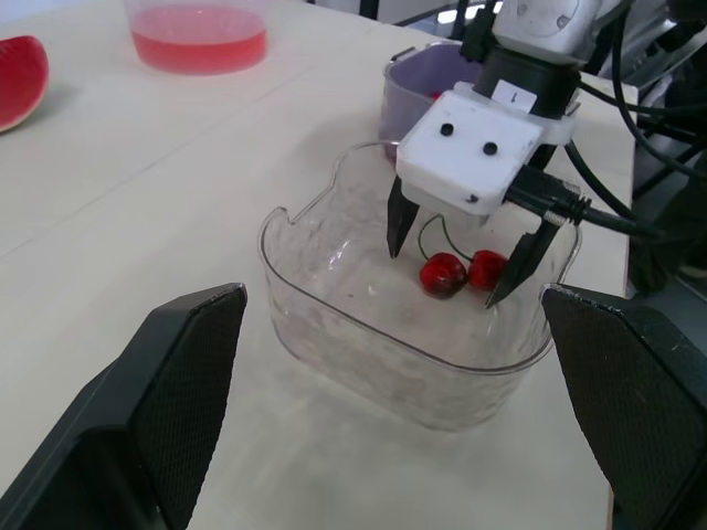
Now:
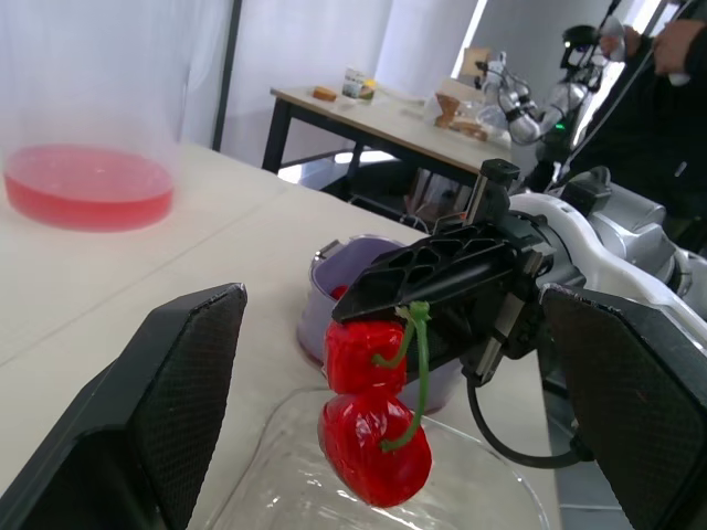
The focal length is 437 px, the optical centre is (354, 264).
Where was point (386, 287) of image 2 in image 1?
moved
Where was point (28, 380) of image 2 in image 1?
[174, 168]
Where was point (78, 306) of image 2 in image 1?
[201, 124]
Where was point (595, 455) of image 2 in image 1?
on the gripper
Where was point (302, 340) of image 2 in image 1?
[383, 137]
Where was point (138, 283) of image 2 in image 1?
[244, 108]
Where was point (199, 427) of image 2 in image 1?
on the gripper
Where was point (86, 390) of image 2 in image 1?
on the gripper
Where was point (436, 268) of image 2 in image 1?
moved
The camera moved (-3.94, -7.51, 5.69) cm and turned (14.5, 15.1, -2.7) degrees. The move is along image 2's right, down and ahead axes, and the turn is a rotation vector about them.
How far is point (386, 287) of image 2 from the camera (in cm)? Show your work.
Same point in image 1: it moved, so can't triangulate
Depth by eye ≈ 13.7 cm
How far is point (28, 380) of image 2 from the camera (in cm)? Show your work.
Same point in image 1: (174, 168)
Lens distortion: small
With the camera's turn undone = (174, 168) rotated by (-14.5, -15.1, 2.7) degrees = (29, 262)
Parallax in y = 262 - 380 = -118 px
Pixels from centre = 262 - 264 = -2 px
Depth = (focal length * move down - pixels from centre * move ahead) / parallax = (437 * (-7.51) - (-2) * 5.69) / (-118) = (-3281.87 - (-11.38)) / (-118) = -3270.49 / (-118) = 27.7 cm
